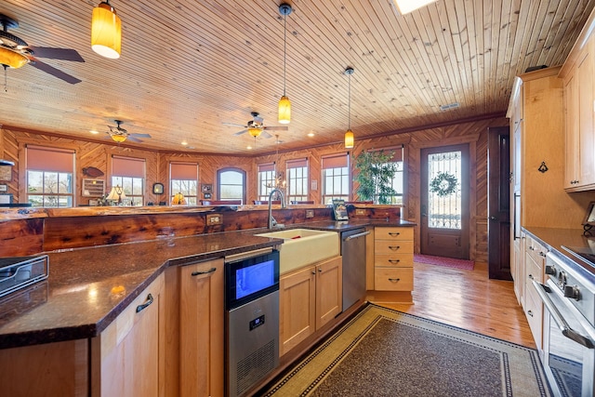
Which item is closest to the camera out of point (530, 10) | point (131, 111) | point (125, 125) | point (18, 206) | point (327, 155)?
point (18, 206)

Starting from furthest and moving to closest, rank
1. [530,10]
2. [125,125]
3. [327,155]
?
[327,155]
[125,125]
[530,10]

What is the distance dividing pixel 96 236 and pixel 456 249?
569 cm

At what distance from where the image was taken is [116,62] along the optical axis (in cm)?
304

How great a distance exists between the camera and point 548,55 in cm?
286

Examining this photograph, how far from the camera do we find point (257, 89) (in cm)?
379

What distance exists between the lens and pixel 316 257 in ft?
6.82

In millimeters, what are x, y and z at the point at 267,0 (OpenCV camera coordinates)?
(-243, -1592, 2090)

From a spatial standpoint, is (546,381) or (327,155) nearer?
(546,381)

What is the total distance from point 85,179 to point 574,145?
8879 mm

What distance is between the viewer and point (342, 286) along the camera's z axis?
7.89 ft

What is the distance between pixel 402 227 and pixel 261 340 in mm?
1969

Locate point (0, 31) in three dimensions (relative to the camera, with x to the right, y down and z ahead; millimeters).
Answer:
(-2462, -1387, 2154)

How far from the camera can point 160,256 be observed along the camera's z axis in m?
1.27

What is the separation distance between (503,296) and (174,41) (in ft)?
15.2

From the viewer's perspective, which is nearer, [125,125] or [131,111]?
[131,111]

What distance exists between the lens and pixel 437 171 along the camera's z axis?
5.44m

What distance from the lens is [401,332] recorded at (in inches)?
90.4

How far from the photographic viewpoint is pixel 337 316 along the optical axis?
7.82 ft

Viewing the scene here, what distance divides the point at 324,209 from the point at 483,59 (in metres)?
2.49

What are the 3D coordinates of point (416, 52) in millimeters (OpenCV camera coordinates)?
(1296, -1584, 2820)

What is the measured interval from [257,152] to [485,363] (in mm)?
7787

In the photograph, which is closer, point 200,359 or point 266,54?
point 200,359
